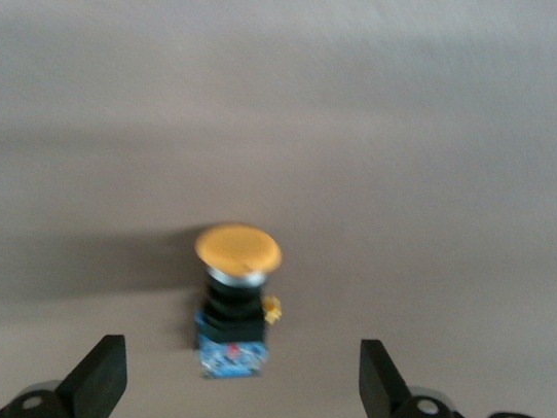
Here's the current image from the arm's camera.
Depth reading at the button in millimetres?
189 millimetres.
